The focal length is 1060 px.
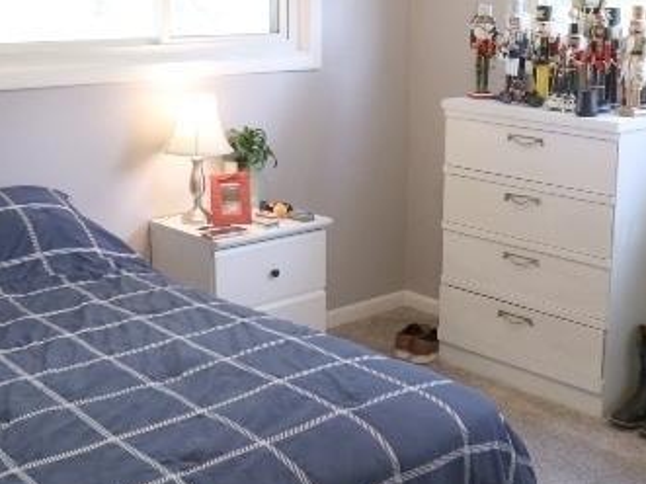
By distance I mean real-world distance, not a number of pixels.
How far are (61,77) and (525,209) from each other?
1548 millimetres

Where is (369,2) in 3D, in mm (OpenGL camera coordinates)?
(184, 944, -4145)

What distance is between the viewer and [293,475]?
194 cm

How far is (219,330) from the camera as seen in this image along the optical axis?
264 centimetres

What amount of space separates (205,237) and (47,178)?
53 centimetres

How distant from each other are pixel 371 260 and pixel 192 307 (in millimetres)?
1687

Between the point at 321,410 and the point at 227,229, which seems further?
the point at 227,229

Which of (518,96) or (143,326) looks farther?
(518,96)

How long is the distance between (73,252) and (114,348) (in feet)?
2.31

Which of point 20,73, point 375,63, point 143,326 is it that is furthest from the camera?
point 375,63

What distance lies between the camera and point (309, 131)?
409 cm

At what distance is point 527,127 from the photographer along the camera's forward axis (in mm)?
3421

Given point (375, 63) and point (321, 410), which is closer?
point (321, 410)

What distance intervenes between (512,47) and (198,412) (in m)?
1.99

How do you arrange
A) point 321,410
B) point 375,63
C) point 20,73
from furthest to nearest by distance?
point 375,63
point 20,73
point 321,410

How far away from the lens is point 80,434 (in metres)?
2.08

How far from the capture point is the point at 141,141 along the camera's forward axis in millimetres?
3609

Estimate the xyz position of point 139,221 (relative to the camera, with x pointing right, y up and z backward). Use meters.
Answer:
(-0.62, 0.07, -3.66)

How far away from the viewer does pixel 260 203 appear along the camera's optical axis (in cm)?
386

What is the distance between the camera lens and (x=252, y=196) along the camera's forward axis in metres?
3.70

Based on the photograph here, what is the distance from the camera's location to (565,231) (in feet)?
11.1

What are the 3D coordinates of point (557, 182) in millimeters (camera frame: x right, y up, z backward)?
(753, 190, -3370)

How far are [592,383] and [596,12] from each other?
1.21 m
